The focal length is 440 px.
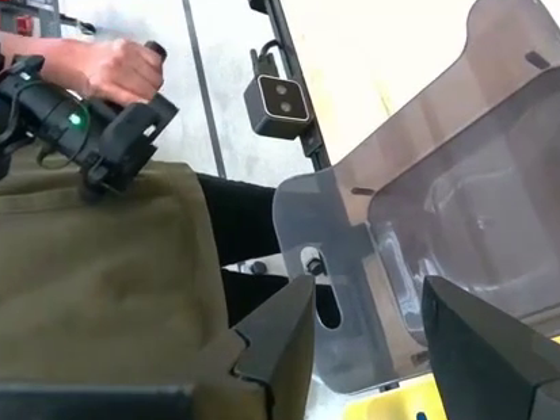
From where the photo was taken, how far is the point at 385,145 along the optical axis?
0.278m

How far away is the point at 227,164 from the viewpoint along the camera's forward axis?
233.3cm

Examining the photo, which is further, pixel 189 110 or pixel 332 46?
pixel 189 110

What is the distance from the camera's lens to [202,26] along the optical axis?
2610 millimetres

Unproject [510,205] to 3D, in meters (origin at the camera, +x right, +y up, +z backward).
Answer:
(0.136, 0.003, -0.247)

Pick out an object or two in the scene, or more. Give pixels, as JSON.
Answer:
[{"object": "clear grey bin", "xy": [530, 201]}]

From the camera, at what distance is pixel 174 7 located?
9.711 ft

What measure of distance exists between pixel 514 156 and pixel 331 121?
168 mm

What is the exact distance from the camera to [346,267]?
0.321 meters

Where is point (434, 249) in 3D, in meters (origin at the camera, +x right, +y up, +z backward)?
(0.105, -0.027, -0.290)

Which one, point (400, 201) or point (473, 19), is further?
point (400, 201)

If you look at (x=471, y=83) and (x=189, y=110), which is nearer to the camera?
(x=471, y=83)

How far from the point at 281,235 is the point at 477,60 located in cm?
15.8

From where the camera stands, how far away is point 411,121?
0.259m

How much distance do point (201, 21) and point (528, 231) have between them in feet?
8.855

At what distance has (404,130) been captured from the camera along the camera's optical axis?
267mm

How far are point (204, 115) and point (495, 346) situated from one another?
102.43 inches

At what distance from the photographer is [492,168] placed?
10.13 inches
